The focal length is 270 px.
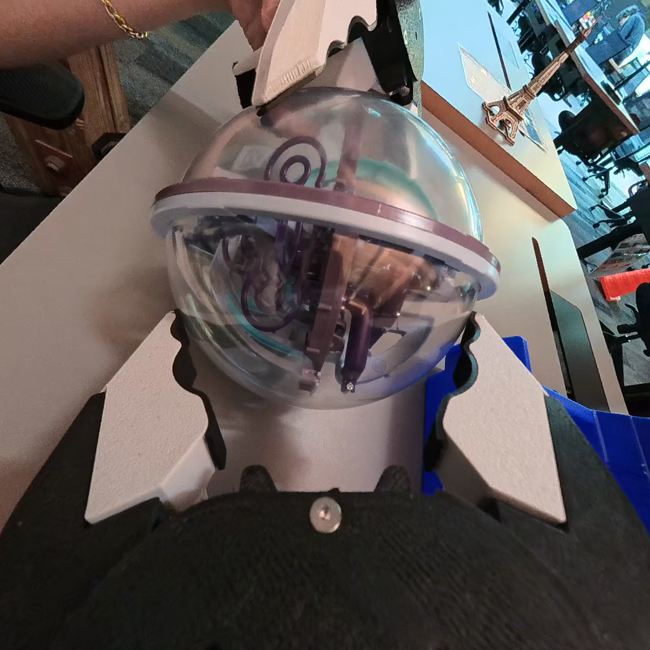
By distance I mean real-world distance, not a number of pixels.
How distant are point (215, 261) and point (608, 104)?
139.43 inches

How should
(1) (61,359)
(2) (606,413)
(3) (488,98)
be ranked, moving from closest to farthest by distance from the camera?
(1) (61,359), (2) (606,413), (3) (488,98)

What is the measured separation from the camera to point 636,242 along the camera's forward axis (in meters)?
1.883

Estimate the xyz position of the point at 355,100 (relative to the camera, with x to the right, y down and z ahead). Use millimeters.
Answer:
(11, -80, 97)

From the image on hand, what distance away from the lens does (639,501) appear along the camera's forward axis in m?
0.245

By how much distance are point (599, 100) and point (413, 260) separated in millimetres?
3708

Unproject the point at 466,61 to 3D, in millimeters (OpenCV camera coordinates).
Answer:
(346, -647, 669)

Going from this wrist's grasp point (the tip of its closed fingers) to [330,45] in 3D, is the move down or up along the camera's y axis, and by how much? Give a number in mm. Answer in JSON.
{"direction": "up", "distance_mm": 90}

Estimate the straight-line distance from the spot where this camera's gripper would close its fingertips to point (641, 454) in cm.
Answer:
34.3

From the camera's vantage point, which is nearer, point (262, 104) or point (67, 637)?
point (67, 637)

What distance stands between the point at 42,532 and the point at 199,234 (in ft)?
0.265

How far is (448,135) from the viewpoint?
0.517m

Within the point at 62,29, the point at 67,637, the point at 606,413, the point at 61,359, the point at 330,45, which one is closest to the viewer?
the point at 67,637

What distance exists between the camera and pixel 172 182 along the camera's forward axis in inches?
8.70

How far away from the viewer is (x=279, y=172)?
0.284 feet

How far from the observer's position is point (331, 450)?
0.203 metres

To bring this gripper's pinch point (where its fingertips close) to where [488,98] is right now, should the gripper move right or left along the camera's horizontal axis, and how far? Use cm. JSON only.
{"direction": "right", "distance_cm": 38.3}

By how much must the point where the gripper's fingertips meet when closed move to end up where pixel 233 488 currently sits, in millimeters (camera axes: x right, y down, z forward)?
(-56, 115, 15)

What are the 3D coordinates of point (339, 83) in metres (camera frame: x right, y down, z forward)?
(0.008, -0.138, 0.156)

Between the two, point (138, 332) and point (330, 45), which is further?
point (138, 332)

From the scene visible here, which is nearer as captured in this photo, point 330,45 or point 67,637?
point 67,637

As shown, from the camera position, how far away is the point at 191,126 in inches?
9.84

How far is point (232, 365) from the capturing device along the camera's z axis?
0.112 m

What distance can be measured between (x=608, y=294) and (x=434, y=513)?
3.820 meters

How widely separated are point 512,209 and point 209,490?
0.654m

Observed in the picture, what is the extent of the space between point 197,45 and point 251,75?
5.971 ft

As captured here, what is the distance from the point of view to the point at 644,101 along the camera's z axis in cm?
272.5
